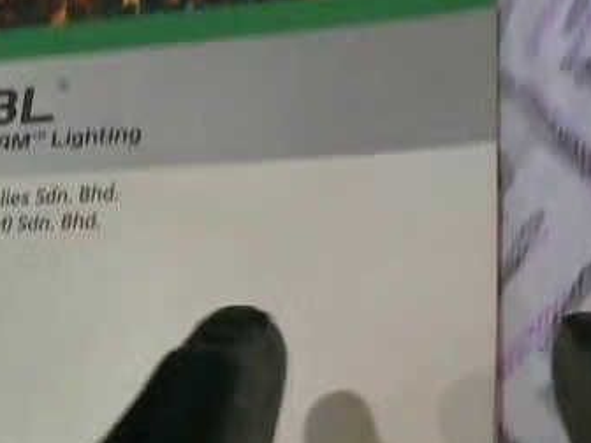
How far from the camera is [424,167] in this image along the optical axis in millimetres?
154

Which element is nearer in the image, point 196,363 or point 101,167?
point 196,363

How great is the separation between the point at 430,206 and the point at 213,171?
2.02 inches

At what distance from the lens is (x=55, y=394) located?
16.2 centimetres

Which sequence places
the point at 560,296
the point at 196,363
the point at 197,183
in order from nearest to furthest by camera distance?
the point at 196,363 → the point at 560,296 → the point at 197,183

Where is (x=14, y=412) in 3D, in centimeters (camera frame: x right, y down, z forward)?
(-6.2, 4.3, 16.4)

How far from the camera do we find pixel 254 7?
0.593 ft

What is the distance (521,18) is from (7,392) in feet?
0.469

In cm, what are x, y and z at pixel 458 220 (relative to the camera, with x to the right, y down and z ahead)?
(3.4, 0.0, 14.7)

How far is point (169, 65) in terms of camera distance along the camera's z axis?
183 millimetres

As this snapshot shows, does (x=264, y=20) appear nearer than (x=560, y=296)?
No

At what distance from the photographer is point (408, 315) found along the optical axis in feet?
0.472

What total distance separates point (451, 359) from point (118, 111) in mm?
102

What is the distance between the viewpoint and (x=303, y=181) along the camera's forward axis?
0.529 ft

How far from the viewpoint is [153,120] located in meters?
0.179

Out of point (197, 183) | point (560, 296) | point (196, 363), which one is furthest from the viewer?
point (197, 183)

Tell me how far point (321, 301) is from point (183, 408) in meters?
0.078

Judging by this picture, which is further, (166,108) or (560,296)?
(166,108)

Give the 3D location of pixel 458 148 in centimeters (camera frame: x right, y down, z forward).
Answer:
(3.5, -1.6, 15.3)

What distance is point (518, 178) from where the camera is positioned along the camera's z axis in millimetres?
147

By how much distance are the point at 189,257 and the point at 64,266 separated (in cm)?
3.2

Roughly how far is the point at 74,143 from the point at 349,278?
80 mm

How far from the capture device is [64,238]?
0.578 ft
